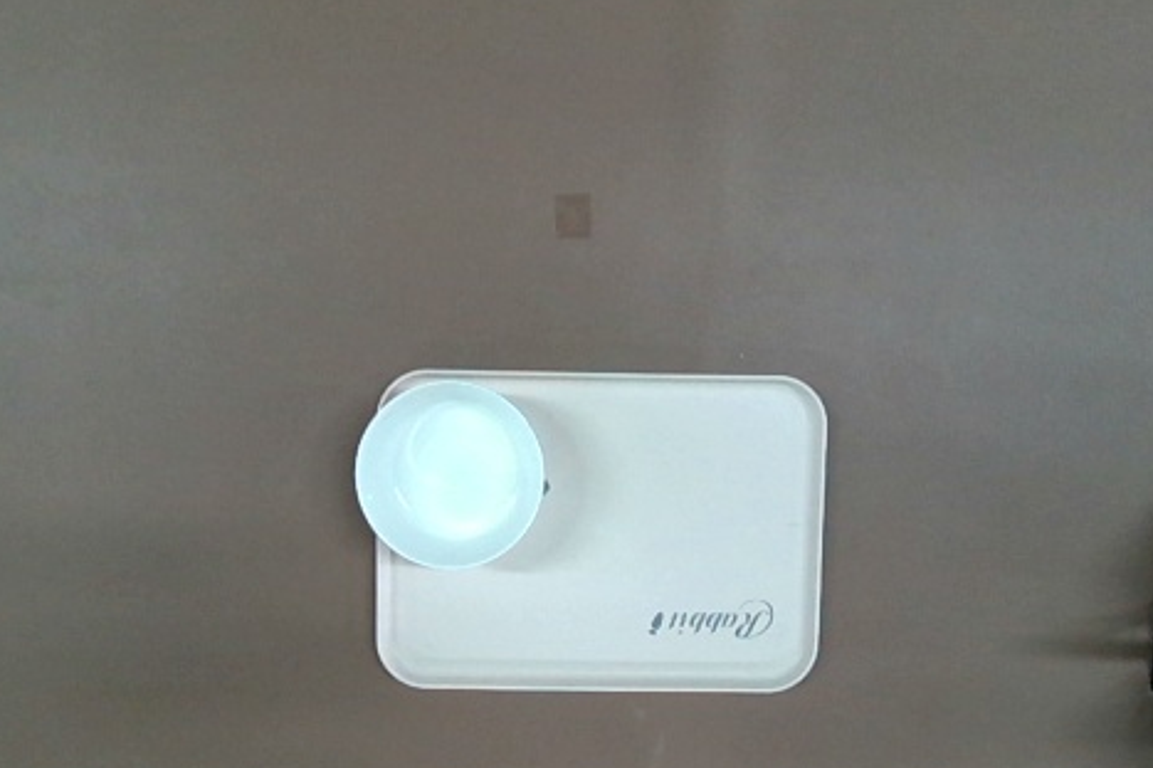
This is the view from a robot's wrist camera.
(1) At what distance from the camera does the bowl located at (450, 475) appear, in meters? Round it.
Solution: 0.64
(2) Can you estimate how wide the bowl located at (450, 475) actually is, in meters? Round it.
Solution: 0.12
